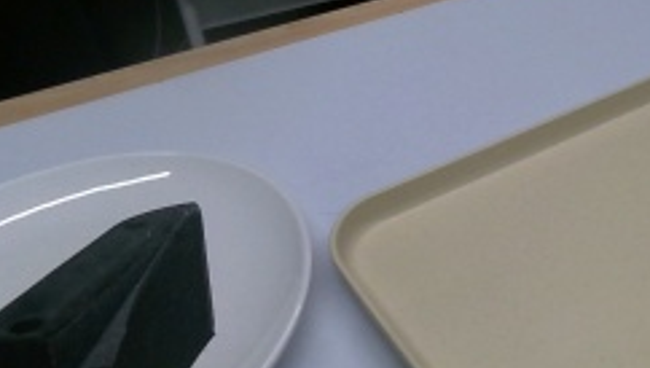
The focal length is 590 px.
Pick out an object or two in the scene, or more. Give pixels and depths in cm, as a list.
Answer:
- tray [648,216]: 24.2 cm
- plate [44,229]: 30.2 cm

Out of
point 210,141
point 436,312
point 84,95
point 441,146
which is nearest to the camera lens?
point 436,312

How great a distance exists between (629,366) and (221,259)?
0.173 meters

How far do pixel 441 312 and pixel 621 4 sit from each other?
35.7 centimetres

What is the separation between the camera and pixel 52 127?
398 millimetres

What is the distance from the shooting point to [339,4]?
72.52 inches

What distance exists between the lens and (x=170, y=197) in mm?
306

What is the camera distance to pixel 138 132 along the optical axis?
373mm

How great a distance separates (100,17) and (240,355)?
5.217ft

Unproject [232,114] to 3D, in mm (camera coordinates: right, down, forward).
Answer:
(-56, -43, 377)

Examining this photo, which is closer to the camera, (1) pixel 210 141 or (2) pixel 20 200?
(2) pixel 20 200

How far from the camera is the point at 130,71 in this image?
1.696 feet

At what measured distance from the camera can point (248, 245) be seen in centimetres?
27.0

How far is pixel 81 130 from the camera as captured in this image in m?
0.389

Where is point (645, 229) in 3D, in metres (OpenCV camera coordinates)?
(0.140, 0.020, 0.235)

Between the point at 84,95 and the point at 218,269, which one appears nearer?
the point at 218,269

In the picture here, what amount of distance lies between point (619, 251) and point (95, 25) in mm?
1630

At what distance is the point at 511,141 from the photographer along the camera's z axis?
0.284m
